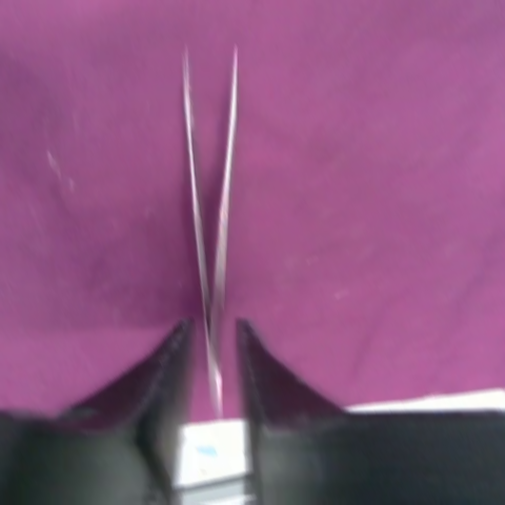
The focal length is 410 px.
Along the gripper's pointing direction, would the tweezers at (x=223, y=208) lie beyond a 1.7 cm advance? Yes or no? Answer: Yes.
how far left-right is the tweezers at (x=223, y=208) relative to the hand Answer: 0.3 cm to the right.
